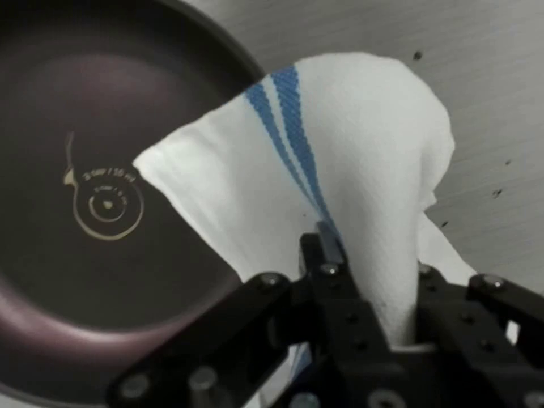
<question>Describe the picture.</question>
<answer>A black gripper holds a white cloth with blue stripes beside a dark pan on a grey metallic-looking surface.</answer>
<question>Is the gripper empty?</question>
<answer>No, it is holding a cloth.</answer>
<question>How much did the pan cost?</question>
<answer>Can't tell from the photo.</answer>
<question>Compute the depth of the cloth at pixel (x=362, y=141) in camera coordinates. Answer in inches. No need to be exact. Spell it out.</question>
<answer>Five inches.</answer>
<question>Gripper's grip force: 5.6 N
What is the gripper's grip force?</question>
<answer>5.6 N</answer>
